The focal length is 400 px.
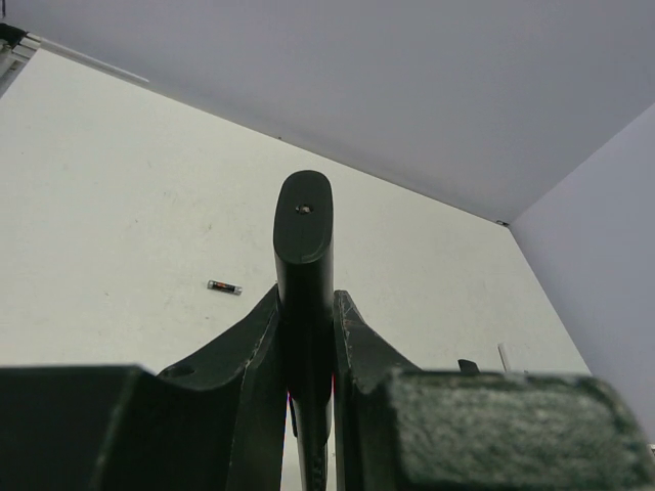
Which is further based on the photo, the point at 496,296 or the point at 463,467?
the point at 496,296

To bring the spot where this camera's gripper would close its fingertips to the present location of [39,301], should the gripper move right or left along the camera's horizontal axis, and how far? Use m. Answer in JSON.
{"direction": "left", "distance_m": 0.278}

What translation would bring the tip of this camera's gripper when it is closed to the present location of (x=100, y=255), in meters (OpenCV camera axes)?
(-0.252, -0.011, 0.308)

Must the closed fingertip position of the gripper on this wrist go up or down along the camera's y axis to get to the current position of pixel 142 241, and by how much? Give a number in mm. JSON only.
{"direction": "up", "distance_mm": 27}

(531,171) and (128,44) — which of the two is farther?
(531,171)

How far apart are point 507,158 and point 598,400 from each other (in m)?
1.050

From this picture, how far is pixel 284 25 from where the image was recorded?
26.69 inches

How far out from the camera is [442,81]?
0.791 metres

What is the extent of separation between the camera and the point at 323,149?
888 mm

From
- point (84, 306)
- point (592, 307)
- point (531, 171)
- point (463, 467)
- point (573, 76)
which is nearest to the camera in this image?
point (463, 467)

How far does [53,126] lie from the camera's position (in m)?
0.541

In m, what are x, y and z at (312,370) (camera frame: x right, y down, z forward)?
(-0.004, 0.034, 0.113)

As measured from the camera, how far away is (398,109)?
0.830 metres

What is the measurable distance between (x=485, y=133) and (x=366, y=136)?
0.896 ft

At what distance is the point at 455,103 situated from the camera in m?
0.834

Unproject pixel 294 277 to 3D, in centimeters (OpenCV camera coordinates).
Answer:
(-0.7, 0.6, 8.8)

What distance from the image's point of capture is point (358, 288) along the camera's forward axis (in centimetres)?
64.1

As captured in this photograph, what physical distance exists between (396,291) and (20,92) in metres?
0.629

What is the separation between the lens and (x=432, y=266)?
792mm

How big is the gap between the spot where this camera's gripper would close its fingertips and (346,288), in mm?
481

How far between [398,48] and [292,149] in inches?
10.69

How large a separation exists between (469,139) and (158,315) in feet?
2.506

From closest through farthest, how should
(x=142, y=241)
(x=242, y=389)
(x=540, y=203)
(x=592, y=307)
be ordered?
1. (x=242, y=389)
2. (x=142, y=241)
3. (x=592, y=307)
4. (x=540, y=203)

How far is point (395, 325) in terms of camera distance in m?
0.629

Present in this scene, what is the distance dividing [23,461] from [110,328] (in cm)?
43.6

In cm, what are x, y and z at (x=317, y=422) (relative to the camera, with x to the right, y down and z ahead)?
(-0.2, 5.6, 13.0)

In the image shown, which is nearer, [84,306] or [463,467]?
[463,467]
